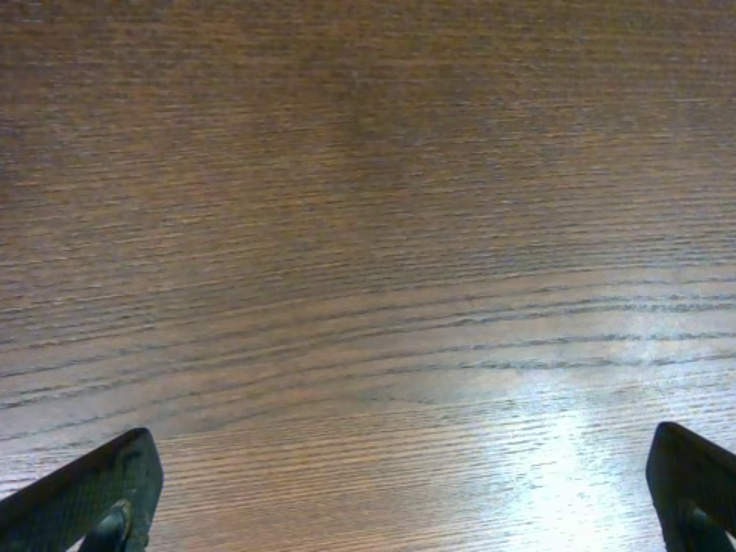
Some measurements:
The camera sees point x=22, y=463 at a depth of 6.2 in.
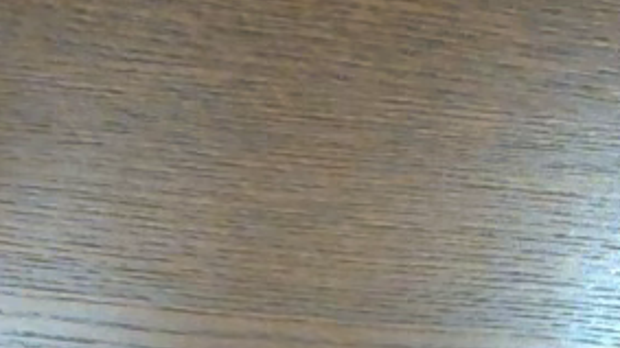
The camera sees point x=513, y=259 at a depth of 6.1 in.
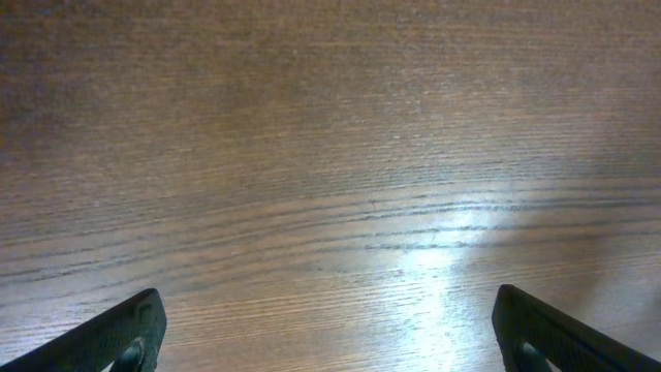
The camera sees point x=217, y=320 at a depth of 6.5 in.
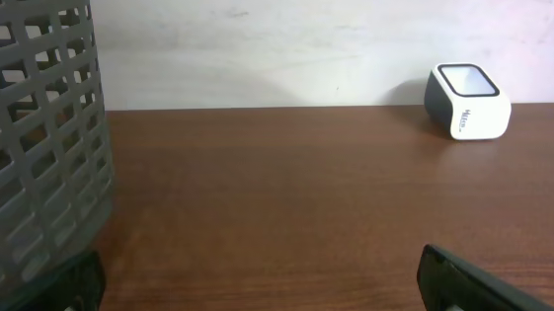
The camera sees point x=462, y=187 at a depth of 15.9 in.
